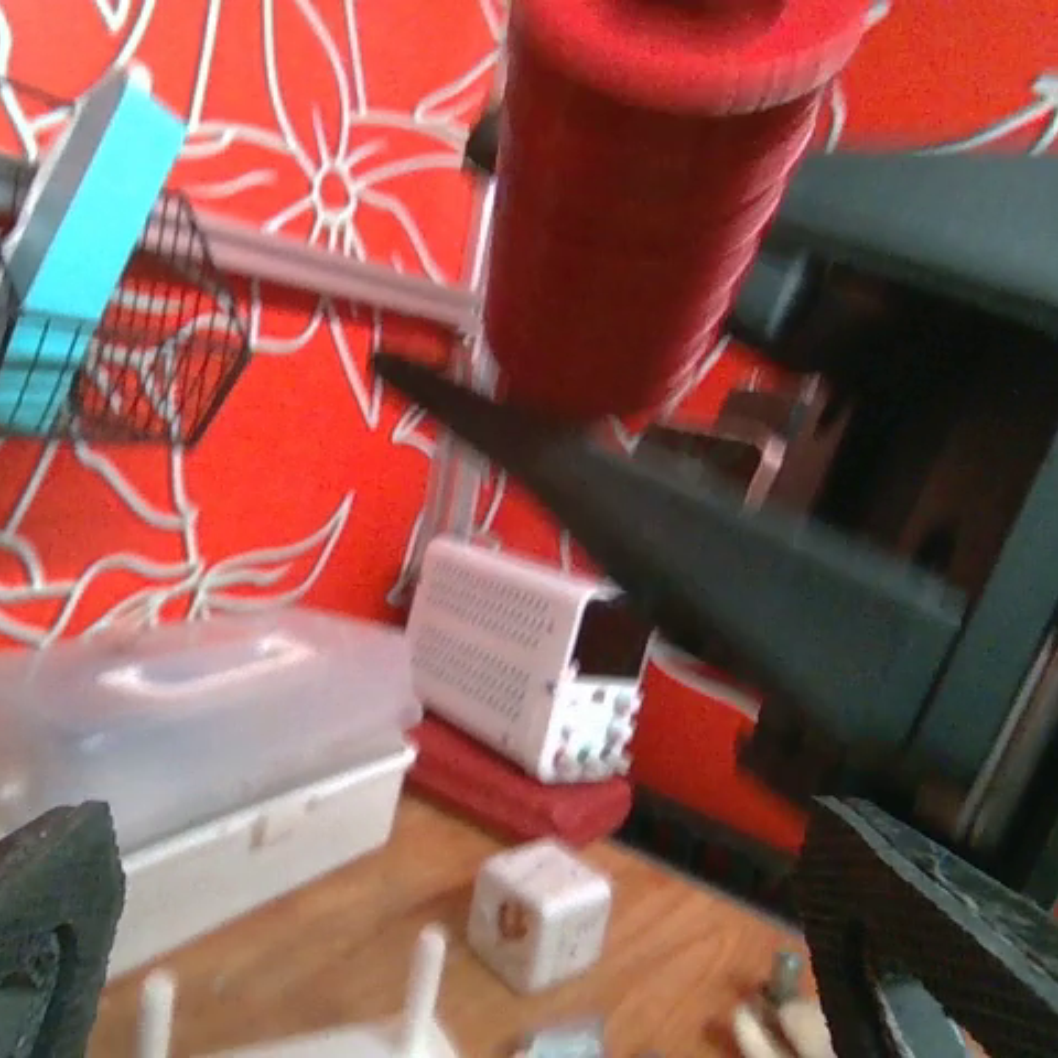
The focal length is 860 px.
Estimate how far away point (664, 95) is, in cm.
6.5
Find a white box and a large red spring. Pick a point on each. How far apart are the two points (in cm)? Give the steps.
White box: pixel (541, 904), depth ~ 45.9 cm
Large red spring: pixel (660, 115), depth ~ 6.6 cm
Offset across the image ~ 23.1 cm
Depth offset = 45.9 - 6.6 = 39.3 cm
Distance = sqrt(offset across the image**2 + depth offset**2) = sqrt(23.1**2 + 39.3**2) = 45.6 cm
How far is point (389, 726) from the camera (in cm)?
56.6
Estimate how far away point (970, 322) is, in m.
0.115
